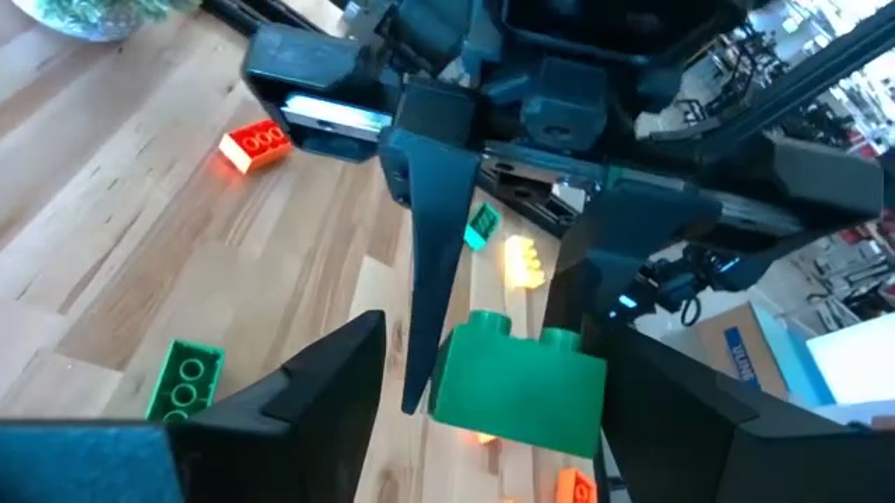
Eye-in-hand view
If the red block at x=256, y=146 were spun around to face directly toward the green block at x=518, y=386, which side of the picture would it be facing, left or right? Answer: Right
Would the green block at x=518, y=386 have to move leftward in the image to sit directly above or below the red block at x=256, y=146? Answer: Yes
